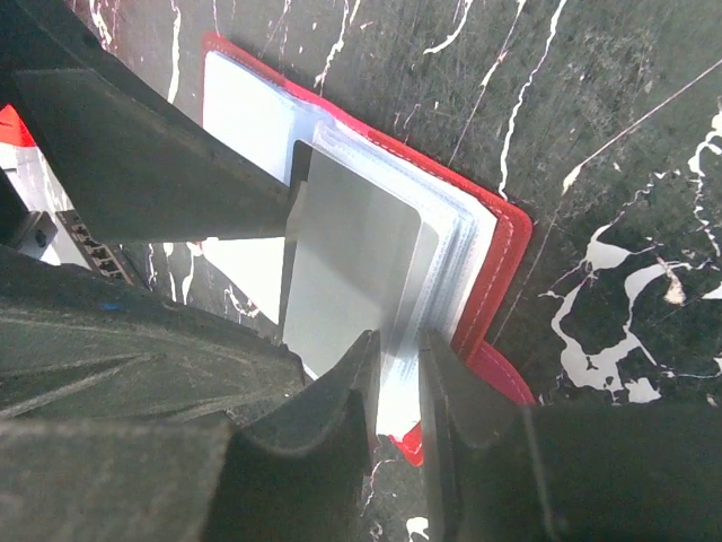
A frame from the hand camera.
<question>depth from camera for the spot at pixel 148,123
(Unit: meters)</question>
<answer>0.149 meters</answer>
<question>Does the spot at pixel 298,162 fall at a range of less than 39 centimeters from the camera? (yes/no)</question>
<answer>Yes</answer>
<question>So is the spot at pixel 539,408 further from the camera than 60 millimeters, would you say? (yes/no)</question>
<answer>No</answer>
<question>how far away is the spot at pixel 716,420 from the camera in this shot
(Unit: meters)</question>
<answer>0.031 meters</answer>
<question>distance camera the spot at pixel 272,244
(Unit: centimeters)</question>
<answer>19.7 centimeters</answer>
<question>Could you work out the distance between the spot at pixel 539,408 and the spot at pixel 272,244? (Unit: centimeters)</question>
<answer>17.1 centimeters</answer>
